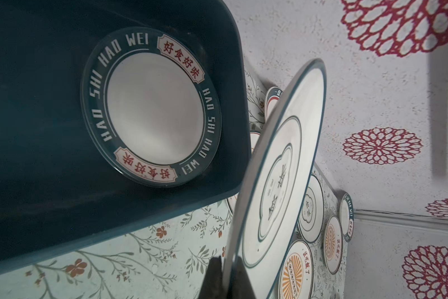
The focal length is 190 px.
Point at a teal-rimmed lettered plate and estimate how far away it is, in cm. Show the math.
Location: (150, 103)
Edges: (88, 131), (212, 83)
Size in pixels = sqrt((212 - 88)**2 + (131 - 83)**2) = 133 px
True size ~ 17.2 cm
Depth = focal length * true size / size in pixels = 190 * 17.2 / 133 = 24.6 cm
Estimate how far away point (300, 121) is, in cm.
13.3
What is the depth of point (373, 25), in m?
0.306
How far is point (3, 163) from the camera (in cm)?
15.7
